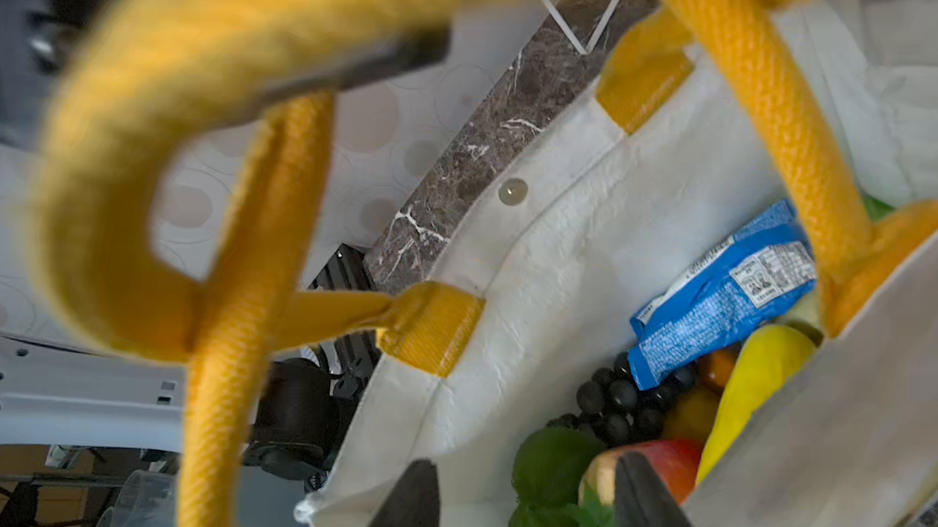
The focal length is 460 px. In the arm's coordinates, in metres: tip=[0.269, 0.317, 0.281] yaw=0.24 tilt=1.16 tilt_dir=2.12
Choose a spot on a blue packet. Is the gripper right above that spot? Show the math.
Blue packet: pixel (723, 295)
Where the gripper would land: (778, 521)
Offset right in the picture ≈ 0.018 m, ignoring height (the point only appears left of the landing spot because of the viewpoint)
Offset up in the picture ≈ 0.100 m
Picture right, in the arm's axes = (cos(yaw), sin(yaw)) = (cos(0.24), sin(0.24)) = (0.971, 0.238)
Picture up, in the arm's axes = (-sin(yaw), cos(yaw)) = (-0.238, 0.971)
Move = offset right × picture right + offset up × picture up = 0.018 × (0.971, 0.238) + 0.100 × (-0.238, 0.971) = (-0.006, 0.101) m
Goal = tip + move = (0.269, 0.317) + (-0.006, 0.101) = (0.263, 0.418) m
Length of the move = √((-0.006)² + 0.101²) = 0.101 m
Lined up (within 0.02 m)? 0.101 ≥ 0.02, so no
